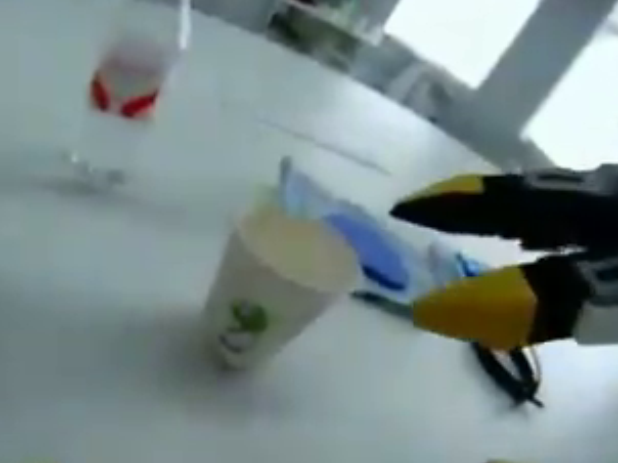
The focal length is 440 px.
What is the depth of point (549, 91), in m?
2.257
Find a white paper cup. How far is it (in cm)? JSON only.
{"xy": [295, 285], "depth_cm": 20.1}
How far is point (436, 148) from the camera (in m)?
1.018
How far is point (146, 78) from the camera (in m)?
0.247
